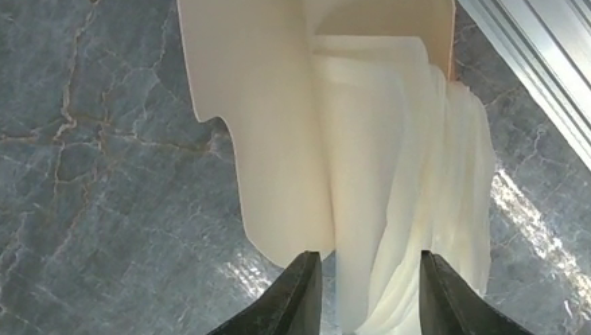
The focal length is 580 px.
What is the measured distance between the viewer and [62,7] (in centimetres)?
27.2

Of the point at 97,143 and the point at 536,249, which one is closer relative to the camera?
the point at 536,249

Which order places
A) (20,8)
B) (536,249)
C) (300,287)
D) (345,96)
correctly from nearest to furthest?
1. (300,287)
2. (345,96)
3. (536,249)
4. (20,8)

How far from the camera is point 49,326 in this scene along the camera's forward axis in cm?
30.8

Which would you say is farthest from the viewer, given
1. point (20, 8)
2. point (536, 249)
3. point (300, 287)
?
point (20, 8)

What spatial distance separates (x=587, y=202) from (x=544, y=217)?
0.80 inches

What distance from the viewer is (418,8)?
0.237 metres

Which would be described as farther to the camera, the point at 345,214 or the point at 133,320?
the point at 133,320

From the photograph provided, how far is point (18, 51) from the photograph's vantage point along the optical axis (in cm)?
28.0

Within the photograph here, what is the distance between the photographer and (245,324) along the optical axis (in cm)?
9.9

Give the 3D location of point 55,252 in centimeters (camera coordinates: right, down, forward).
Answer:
(-11.5, 4.2, 29.8)

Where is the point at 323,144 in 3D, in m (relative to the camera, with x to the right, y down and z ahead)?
(0.012, -0.008, 0.223)

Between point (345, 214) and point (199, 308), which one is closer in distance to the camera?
point (345, 214)

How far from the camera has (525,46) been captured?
0.239 metres

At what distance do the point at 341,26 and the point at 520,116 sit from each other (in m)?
0.086

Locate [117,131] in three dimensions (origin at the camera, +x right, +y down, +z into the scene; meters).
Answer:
(-0.079, -0.016, 0.279)

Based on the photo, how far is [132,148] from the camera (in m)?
0.280

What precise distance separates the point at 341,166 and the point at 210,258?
0.098m

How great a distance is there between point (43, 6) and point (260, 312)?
219 mm

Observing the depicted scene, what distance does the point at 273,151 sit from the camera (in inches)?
7.18

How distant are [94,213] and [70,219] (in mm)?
13

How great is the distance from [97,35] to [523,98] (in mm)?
188

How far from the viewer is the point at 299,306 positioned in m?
0.109
